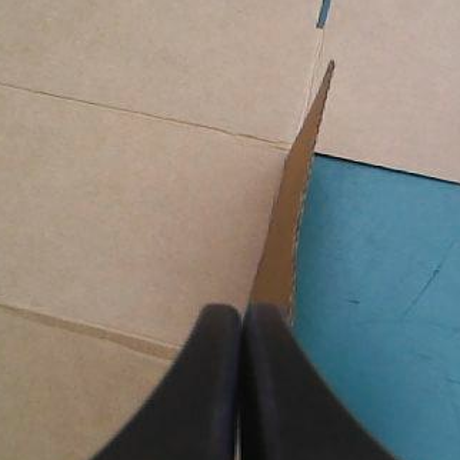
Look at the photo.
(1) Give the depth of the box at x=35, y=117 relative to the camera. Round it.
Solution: 14 inches
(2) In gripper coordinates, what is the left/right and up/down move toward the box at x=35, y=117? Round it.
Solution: 4 inches left, 1 inch down
